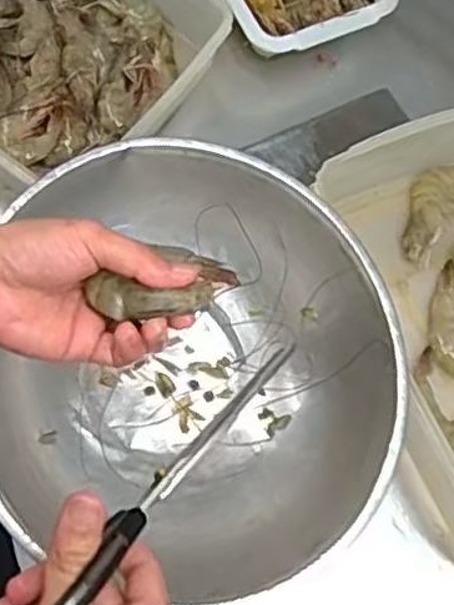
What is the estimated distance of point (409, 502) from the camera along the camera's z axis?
2.138 ft

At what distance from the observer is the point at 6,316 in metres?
0.429

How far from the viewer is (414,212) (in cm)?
71.0

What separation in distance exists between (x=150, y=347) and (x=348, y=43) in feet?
1.555

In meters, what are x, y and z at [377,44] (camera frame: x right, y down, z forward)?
(0.160, -0.274, 0.781)

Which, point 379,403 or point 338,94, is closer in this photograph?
point 379,403

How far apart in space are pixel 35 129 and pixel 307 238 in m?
0.262

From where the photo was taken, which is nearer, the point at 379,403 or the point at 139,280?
the point at 139,280

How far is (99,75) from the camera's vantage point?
0.690 metres

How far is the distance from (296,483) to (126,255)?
240mm

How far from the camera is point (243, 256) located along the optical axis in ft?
2.131

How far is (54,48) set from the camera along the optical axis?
2.249 ft

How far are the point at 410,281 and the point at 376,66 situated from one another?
0.814 feet

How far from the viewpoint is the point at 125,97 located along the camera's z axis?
68.5cm

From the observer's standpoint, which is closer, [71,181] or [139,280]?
[139,280]

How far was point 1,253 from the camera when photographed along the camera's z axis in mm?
422

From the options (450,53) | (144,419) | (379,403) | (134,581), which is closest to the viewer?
(134,581)

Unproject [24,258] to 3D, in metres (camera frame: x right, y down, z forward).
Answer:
(-0.116, -0.025, 0.420)

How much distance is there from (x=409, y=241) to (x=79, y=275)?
36.7 cm

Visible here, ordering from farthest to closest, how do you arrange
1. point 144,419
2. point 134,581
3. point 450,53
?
point 450,53
point 144,419
point 134,581

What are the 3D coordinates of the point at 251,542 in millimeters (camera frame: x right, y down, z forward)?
(13, 152, 541)

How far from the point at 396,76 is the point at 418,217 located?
7.39 inches

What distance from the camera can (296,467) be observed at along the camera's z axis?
1.975ft
